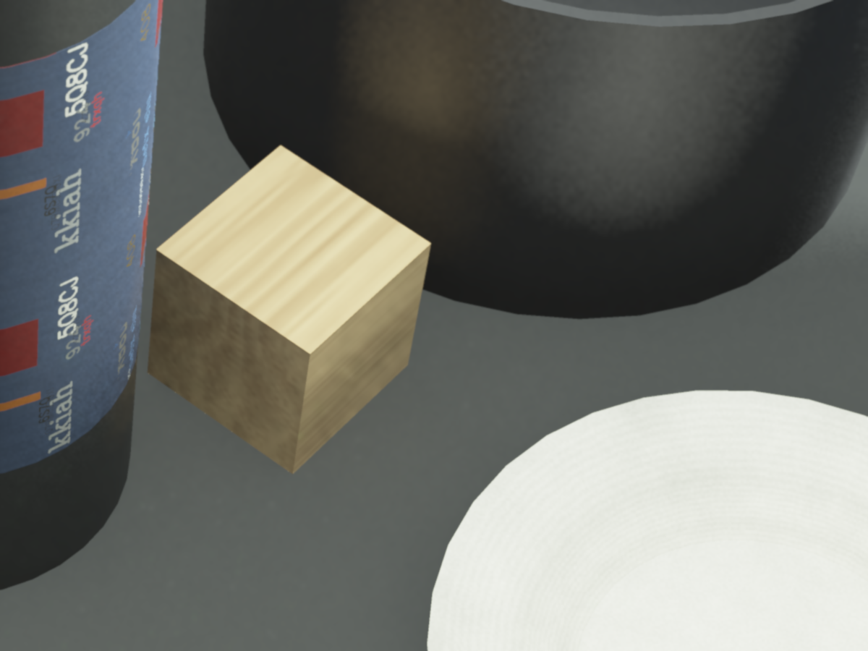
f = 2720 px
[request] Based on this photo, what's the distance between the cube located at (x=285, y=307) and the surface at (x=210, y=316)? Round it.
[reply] approx. 2 cm
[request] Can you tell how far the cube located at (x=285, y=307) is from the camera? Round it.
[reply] approx. 56 cm
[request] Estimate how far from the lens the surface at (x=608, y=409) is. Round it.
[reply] approx. 58 cm
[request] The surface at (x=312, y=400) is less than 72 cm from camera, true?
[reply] yes
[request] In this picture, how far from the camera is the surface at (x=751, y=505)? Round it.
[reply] approx. 58 cm
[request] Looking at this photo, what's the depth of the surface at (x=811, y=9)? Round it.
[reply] approx. 56 cm
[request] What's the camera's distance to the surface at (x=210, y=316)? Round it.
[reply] approx. 57 cm
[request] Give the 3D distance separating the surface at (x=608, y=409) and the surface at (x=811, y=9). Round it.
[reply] approx. 10 cm
